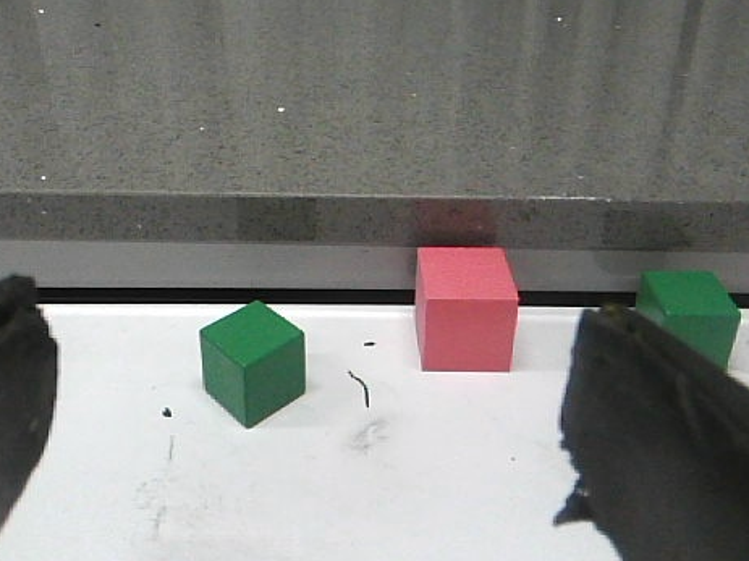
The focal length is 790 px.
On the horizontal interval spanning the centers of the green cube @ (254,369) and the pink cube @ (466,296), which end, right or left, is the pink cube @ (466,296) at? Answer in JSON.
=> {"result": "right"}
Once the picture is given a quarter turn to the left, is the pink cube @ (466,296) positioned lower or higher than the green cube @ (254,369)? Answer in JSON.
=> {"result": "higher"}
